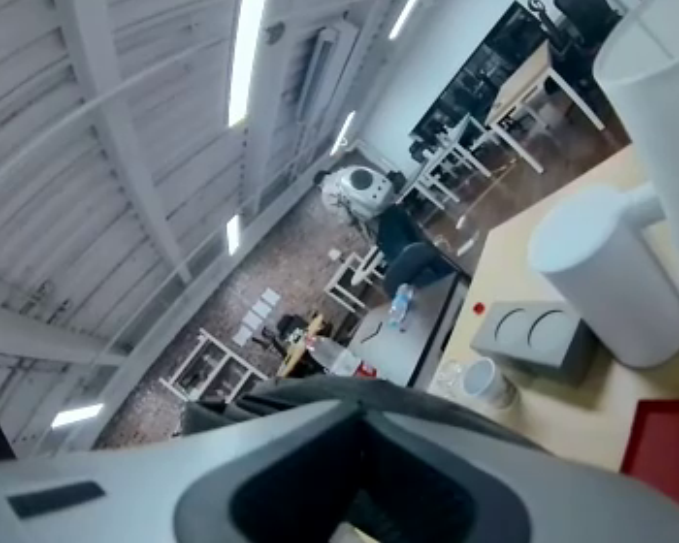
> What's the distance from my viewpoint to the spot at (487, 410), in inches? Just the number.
19.1
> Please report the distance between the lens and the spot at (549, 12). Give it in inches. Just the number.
77.1
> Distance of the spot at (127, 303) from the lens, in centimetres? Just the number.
324.6
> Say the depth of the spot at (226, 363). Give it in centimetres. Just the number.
379.0
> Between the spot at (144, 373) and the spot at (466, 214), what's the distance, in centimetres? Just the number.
476.1
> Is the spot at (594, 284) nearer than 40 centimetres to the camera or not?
yep
